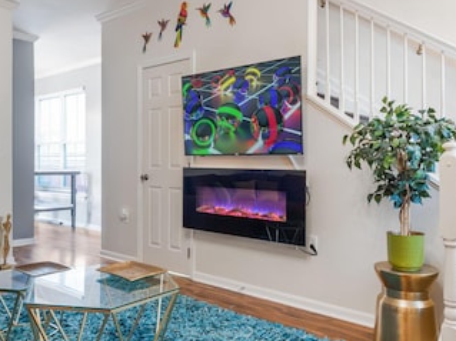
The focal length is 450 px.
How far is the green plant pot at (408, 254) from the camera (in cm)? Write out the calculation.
Edge pixels: (410, 231), (410, 272)
Actual size ≈ 22.5 cm
Size in pixels = 272 − 231 = 41 px
Depth = focal length × actual size ÷ size in pixels = 450 × 22.5 ÷ 41 = 247.0 cm
